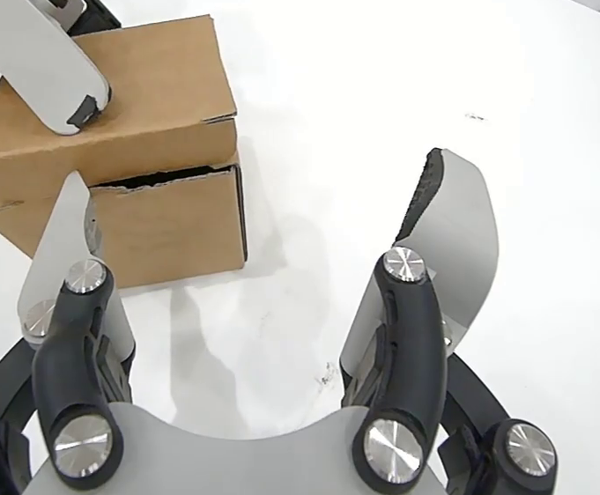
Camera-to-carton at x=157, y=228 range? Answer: 15.3 cm
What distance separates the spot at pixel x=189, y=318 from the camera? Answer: 19.5 cm
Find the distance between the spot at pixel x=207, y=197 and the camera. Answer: 14.2 cm
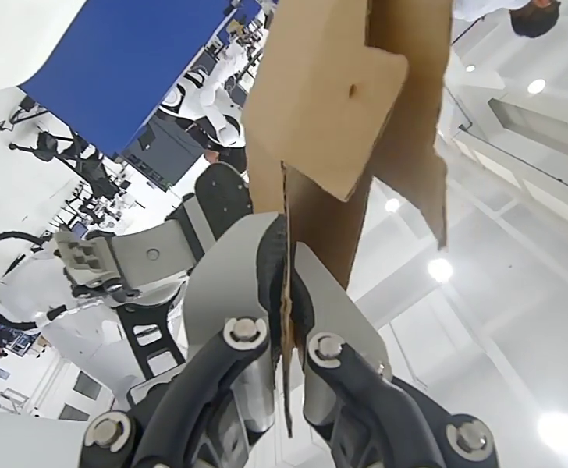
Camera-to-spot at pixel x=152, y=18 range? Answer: 103.7 cm
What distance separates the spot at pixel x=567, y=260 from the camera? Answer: 441.6 cm
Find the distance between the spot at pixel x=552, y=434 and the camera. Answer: 364.7 cm
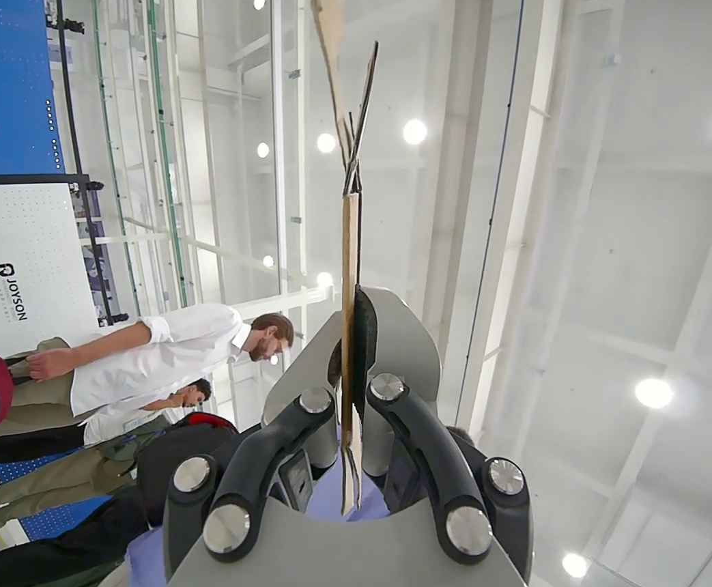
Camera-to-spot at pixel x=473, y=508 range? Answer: 5.9 cm
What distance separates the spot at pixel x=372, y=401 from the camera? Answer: 8.3 cm
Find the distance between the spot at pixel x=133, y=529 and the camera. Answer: 163.2 cm
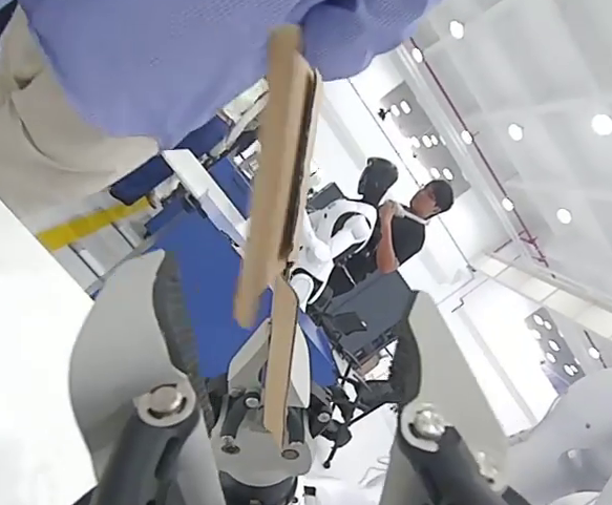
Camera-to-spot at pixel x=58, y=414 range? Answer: 50.3 cm
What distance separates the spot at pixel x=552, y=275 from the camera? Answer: 725.4 cm
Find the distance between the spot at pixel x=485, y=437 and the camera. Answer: 8.9 cm
